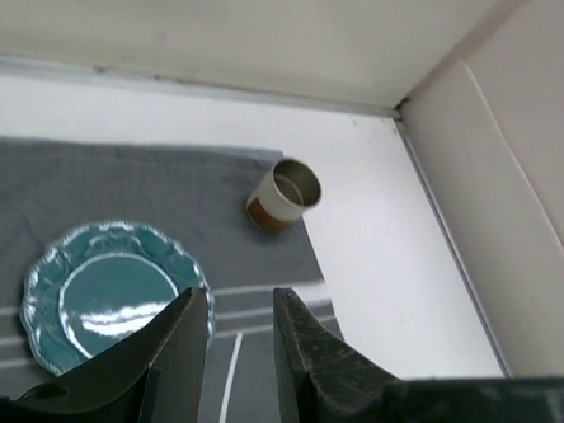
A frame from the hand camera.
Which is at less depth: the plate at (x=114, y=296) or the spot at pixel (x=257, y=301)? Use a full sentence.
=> The nearer to the camera, of the plate at (x=114, y=296) and the spot at pixel (x=257, y=301), is the plate at (x=114, y=296).
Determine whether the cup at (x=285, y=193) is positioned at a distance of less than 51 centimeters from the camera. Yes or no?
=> No.
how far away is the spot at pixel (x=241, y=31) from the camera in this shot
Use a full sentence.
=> The z-distance from the camera to the spot at pixel (x=241, y=31) is 71.8 centimeters.
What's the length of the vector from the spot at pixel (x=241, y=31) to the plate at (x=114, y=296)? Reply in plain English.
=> Straight-line distance, the spot at pixel (x=241, y=31) to the plate at (x=114, y=296): 41.5 centimeters.
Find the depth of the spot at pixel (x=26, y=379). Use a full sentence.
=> The spot at pixel (x=26, y=379) has a depth from the camera of 44.7 centimeters.
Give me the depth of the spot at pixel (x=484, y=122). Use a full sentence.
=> The distance from the camera to the spot at pixel (x=484, y=122) is 91.2 centimeters.
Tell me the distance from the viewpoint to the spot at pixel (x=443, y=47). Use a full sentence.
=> From the lens, the spot at pixel (x=443, y=47) is about 92.2 centimeters away.
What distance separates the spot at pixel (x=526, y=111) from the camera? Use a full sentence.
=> The camera depth at the spot at pixel (x=526, y=111) is 85.2 centimeters.
